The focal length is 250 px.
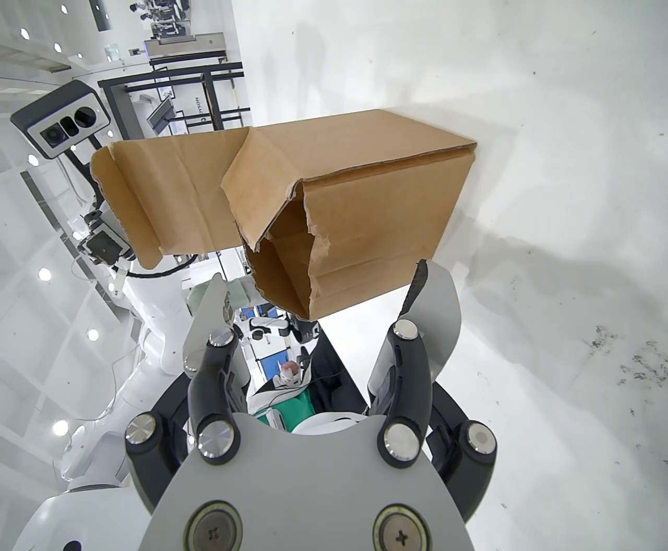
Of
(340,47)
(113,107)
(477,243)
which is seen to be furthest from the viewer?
(113,107)

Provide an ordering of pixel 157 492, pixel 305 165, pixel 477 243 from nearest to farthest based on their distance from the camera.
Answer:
pixel 157 492
pixel 305 165
pixel 477 243

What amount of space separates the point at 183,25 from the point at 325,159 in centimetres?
582.0

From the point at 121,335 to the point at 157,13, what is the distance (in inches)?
212.16

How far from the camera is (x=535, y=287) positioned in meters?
0.096

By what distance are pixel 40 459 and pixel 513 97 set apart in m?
5.489

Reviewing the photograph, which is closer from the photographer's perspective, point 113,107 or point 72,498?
point 72,498

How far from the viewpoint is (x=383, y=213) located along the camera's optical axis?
0.103m

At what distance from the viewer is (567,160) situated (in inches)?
2.88

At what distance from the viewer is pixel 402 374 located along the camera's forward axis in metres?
0.068

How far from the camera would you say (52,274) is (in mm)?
3847

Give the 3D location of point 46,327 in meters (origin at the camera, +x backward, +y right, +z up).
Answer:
(-3.654, -3.946, -0.762)

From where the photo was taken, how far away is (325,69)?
0.196 m

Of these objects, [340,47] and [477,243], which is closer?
[477,243]

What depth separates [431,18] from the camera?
0.323 ft

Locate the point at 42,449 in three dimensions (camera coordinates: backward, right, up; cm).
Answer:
(-325.9, -371.8, -238.0)

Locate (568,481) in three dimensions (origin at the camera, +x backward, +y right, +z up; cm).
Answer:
(-10.0, 11.7, -9.3)

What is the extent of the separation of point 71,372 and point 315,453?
5.528 meters

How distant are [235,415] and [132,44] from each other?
6.176 m

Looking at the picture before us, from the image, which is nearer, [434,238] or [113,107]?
[434,238]

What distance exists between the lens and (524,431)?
0.391 feet

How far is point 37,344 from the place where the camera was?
3.467 m

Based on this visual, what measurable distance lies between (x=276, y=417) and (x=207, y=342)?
1.131 meters
